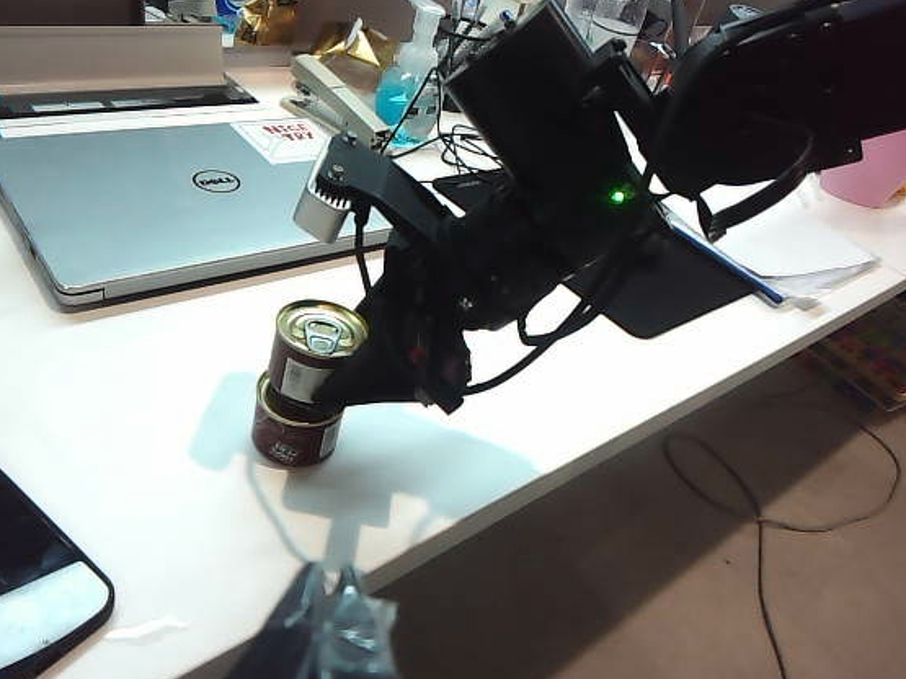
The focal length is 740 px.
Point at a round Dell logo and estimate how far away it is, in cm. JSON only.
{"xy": [214, 180], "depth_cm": 65.0}
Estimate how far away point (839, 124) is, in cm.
28.8
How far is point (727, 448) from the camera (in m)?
1.746
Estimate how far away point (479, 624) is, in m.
1.241
